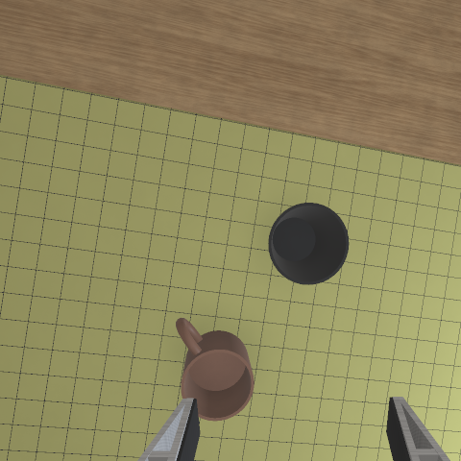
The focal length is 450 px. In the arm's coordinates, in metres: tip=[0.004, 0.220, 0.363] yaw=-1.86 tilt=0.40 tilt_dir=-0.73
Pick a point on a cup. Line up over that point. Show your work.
Cup: at (308, 243)
Going straight down, the gripper lands at: (236, 274)
Error right in the image ≈ 0.085 m
Error up in the image ≈ 0.036 m
Image right, in the arm's axes = (cos(yaw), sin(yaw)) = (cos(-1.86), sin(-1.86)) = (-0.285, -0.958)
Image up, in the arm's axes = (-sin(yaw), cos(yaw)) = (0.958, -0.285)
Move = error right × image right + error up × image up = 0.085 × (-0.285, -0.958) + 0.036 × (0.958, -0.285) = (0.010, -0.092) m
Goal = tip + move = (0.004, 0.220) + (0.010, -0.092) = (0.014, 0.128) m
Distance to move = √(0.010² + (-0.092)²) = 0.093 m
Lined up to begin with (within 0.02 m)? 0.093 ≥ 0.02, so no
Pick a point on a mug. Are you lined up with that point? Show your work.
Mug: at (215, 372)
Going straight down, the gripper lands at: (236, 274)
Error right in the image ≈ -0.025 m
Error up in the image ≈ -0.111 m
Image right, in the arm's axes = (cos(yaw), sin(yaw)) = (cos(-1.86), sin(-1.86)) = (-0.285, -0.958)
Image up, in the arm's axes = (-sin(yaw), cos(yaw)) = (0.958, -0.285)
Move = error right × image right + error up × image up = -0.025 × (-0.285, -0.958) + (-0.111) × (0.958, -0.285) = (-0.099, 0.056) m
Goal = tip + move = (0.004, 0.220) + (-0.099, 0.056) = (-0.095, 0.276) m
Distance to move = √((-0.099)² + 0.056²) = 0.114 m
Lined up (within 0.02 m)? 0.114 ≥ 0.02, so no
